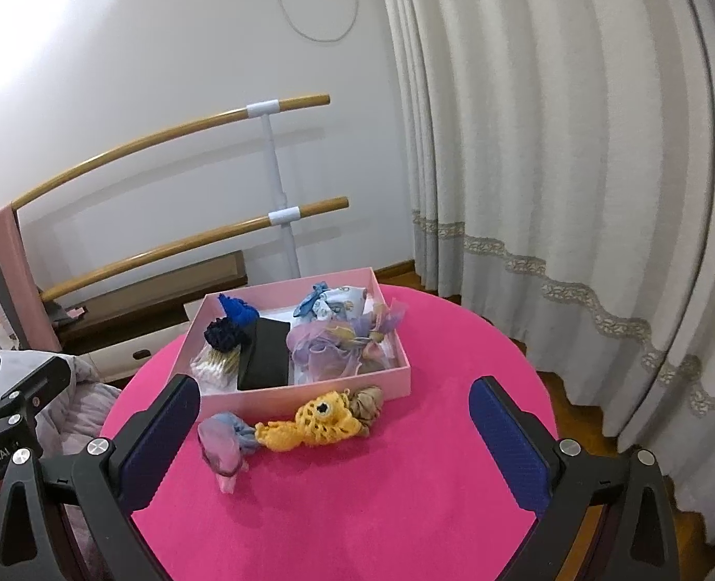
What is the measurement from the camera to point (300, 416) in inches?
11.71

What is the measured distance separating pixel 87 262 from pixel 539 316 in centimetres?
214.5

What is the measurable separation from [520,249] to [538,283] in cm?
14.7

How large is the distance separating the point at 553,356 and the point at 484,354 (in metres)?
0.947

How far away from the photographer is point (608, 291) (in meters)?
0.765

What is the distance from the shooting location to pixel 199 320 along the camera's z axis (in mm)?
455

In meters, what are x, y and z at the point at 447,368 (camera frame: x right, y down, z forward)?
(0.111, 0.094, 0.373)

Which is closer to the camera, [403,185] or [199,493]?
[199,493]

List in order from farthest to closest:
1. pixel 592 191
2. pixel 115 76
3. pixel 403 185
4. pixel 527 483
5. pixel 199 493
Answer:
pixel 403 185 > pixel 115 76 > pixel 592 191 > pixel 199 493 > pixel 527 483

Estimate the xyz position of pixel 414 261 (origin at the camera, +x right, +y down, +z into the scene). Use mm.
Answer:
(379, -188, 2099)

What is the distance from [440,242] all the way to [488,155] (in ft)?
1.716

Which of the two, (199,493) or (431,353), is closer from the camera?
(199,493)

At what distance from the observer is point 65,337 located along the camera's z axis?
3.439ft

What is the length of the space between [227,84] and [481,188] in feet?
4.072

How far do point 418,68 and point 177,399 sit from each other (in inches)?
59.02

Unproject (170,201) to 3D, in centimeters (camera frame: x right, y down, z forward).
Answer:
(-91.2, -44.0, 134.4)

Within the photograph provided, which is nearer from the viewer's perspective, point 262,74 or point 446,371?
point 446,371

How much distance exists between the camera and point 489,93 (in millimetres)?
992

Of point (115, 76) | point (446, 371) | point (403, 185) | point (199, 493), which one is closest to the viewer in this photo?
point (199, 493)

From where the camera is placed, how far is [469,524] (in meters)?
0.206

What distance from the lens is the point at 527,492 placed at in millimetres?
66

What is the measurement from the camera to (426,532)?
0.678ft

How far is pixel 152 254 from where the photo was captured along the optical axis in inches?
44.26
